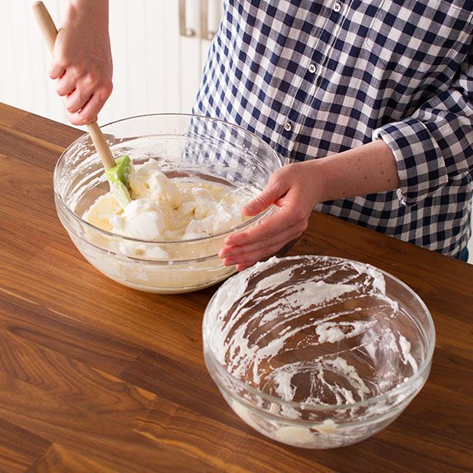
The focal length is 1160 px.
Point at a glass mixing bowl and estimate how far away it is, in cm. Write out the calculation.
Pixel: (317, 348)
Endpoints: (204, 340), (431, 358)
Apparent size = √((431 - 204)² + (358 - 340)²) = 228 px
True size ≈ 25.5 cm
Depth = focal length · true size / apparent size = 1160 · 25.5 / 228 = 129.7 cm
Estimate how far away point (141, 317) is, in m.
1.344
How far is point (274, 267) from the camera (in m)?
1.335
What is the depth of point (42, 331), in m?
1.314
